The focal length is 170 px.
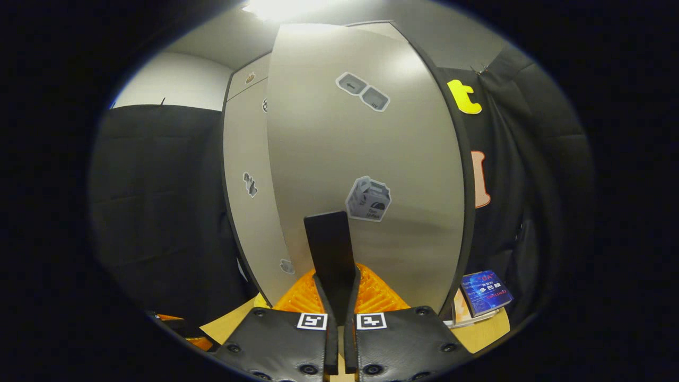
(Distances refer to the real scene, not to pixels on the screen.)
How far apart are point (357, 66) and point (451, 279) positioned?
0.282 m

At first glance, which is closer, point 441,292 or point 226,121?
point 441,292

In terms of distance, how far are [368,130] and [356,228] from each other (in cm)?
9.8

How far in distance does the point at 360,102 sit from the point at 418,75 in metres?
0.074

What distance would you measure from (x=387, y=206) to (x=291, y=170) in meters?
0.092

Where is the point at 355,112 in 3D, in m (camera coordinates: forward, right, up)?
(0.133, 0.014, 0.082)

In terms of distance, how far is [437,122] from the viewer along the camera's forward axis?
12.3cm

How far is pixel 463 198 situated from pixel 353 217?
0.357ft

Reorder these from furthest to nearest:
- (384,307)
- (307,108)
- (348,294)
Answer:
(307,108) > (348,294) > (384,307)

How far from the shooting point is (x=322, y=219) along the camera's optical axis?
117 mm

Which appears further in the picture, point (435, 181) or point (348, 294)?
point (435, 181)

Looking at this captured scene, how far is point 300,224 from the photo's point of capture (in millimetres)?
147

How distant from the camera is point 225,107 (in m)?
0.179

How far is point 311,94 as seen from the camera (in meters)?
0.134

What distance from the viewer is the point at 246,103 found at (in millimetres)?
161

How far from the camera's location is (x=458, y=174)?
0.424ft

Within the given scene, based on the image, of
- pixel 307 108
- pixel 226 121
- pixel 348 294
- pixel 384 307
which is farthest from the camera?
pixel 226 121

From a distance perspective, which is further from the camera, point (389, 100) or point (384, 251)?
point (384, 251)

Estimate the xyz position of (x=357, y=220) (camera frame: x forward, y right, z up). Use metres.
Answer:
(0.148, 0.016, -0.025)

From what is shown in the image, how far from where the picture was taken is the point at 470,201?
13.0cm

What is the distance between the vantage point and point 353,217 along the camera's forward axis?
147 mm

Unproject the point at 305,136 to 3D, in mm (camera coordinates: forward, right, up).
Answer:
(139, -30, 58)

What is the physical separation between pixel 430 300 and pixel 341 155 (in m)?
0.212
